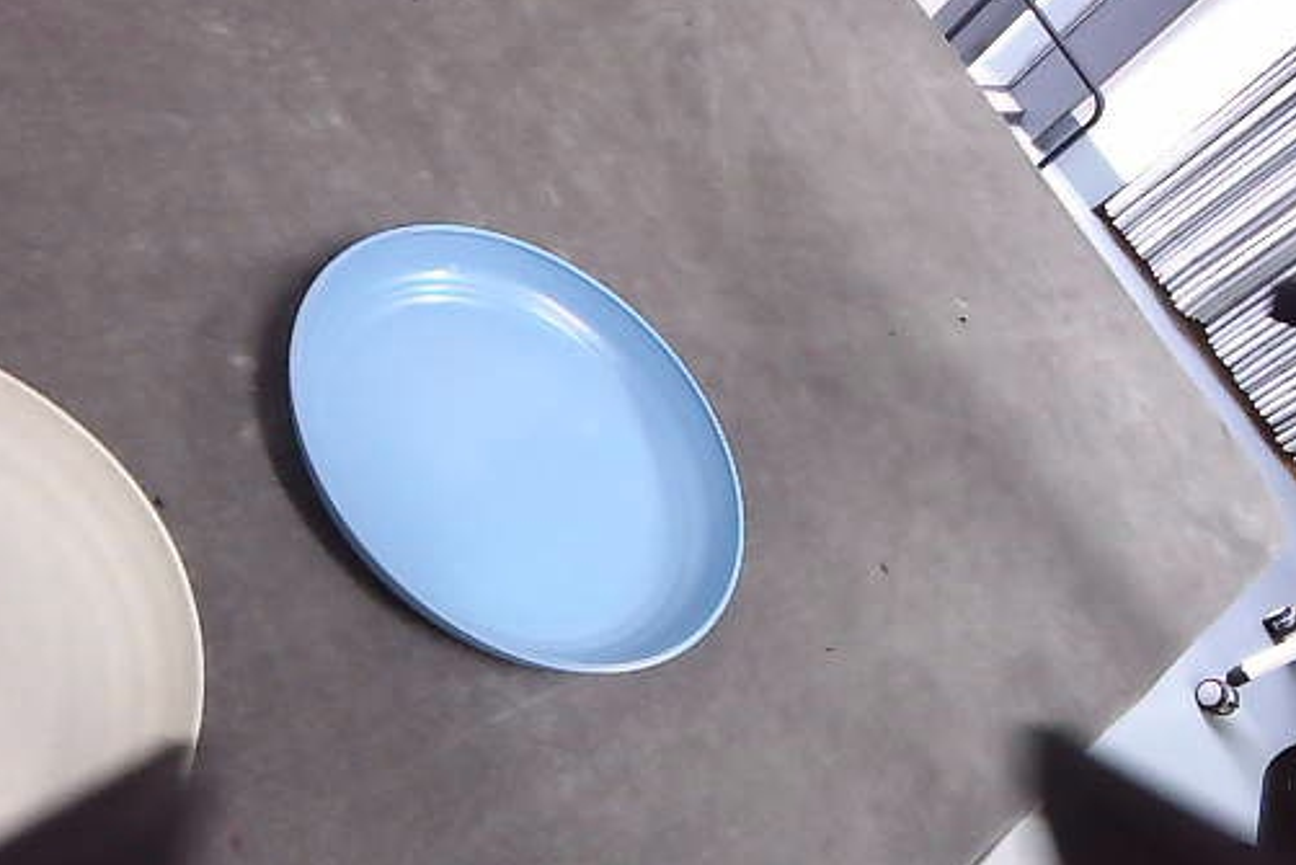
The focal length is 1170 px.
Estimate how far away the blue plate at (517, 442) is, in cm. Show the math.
Real size ~ 19.6 cm
Opposite edges: (327, 264), (701, 638)
Apparent size = sqrt((701 - 327)**2 + (638 - 264)**2) = 529 px
Distance from the camera = focal length * real size / apparent size = 1170 * 19.6 / 529 = 43.3 cm
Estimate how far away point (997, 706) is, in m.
0.571
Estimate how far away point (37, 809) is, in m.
0.305
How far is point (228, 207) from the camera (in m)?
0.450
